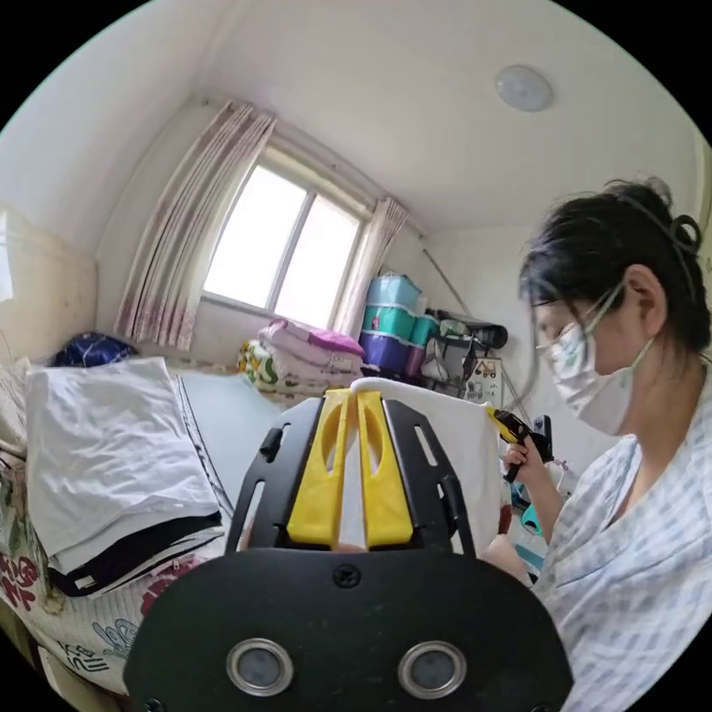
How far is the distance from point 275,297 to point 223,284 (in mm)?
659

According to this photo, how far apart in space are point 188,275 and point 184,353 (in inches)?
30.87

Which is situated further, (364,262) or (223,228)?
(364,262)

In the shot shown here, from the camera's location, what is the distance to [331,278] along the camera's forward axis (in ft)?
11.109

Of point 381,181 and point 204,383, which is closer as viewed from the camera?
point 204,383

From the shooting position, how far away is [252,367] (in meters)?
2.115

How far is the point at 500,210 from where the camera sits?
9.022 feet

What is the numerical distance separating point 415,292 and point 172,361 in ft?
9.684

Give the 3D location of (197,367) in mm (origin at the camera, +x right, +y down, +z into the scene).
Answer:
(-1558, 78, 2092)

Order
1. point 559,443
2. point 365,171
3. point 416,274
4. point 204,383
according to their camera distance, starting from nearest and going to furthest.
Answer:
point 204,383 < point 559,443 < point 365,171 < point 416,274

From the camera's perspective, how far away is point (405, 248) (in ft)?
12.380

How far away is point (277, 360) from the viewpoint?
197.2 cm

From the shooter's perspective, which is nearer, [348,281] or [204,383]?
[204,383]

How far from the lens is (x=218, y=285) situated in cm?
242.5

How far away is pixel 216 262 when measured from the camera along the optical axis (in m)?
2.359

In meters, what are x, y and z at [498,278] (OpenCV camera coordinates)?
(2.049, -1.167, 3.123)

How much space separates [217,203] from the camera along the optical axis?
195.1 cm

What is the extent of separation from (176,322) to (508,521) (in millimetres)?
3348

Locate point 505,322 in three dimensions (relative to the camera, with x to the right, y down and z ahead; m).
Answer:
(2.030, -0.499, 2.972)

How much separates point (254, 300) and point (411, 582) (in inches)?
120.43

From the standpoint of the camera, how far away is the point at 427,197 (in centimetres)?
304.4

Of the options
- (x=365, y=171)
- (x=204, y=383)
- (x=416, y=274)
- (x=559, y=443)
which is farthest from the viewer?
(x=416, y=274)

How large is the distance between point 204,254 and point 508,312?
3.676 m
